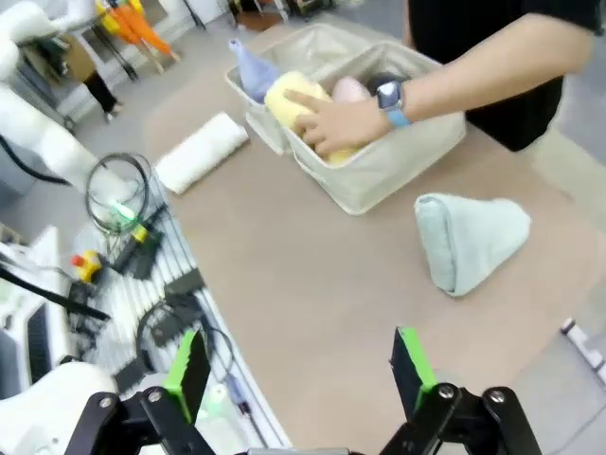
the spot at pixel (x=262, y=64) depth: 68.1 cm.
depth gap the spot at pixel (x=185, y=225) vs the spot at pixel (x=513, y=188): 20.8 cm.
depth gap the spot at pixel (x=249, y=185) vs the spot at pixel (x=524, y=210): 22.0 cm.
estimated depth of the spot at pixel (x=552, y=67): 31.0 cm.
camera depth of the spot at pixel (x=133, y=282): 89.2 cm.
